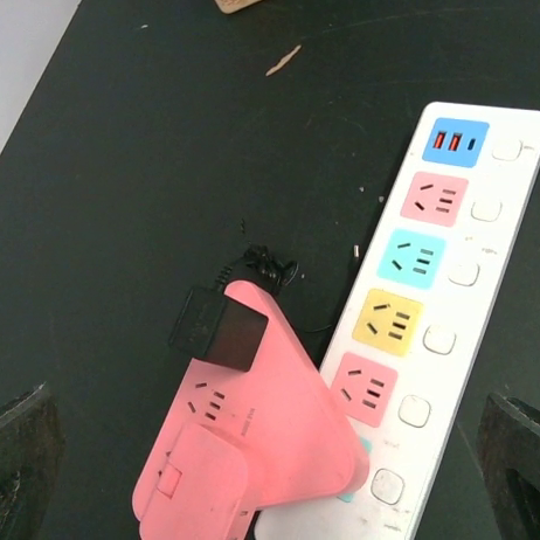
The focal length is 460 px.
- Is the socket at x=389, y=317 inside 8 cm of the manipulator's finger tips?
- no
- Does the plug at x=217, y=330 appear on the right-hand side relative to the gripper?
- no
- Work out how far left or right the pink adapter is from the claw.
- Best guess: 0.9 cm to the left.
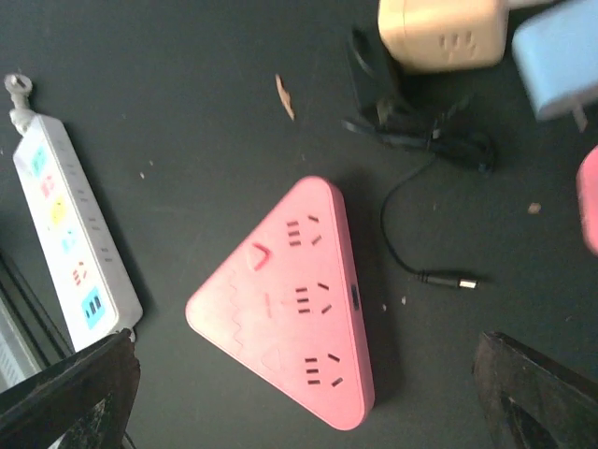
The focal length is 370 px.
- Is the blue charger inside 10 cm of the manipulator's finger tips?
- no
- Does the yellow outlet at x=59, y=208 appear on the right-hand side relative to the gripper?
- no
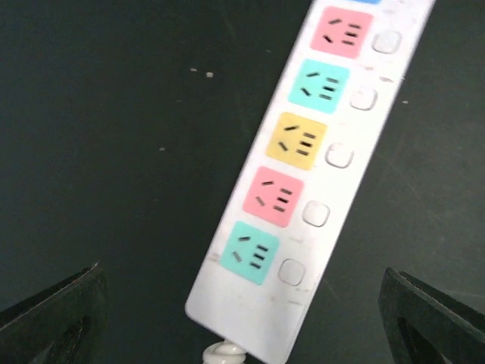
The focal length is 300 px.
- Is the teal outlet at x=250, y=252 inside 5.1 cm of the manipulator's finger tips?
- no
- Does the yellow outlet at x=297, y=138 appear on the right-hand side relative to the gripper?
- yes
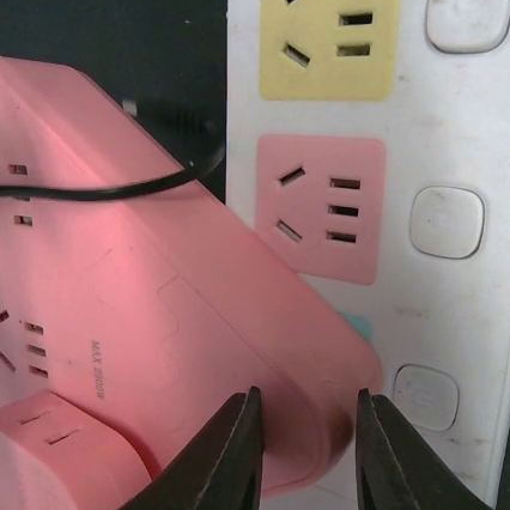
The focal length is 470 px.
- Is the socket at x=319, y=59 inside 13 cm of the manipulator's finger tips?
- yes
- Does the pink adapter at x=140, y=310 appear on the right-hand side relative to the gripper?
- no
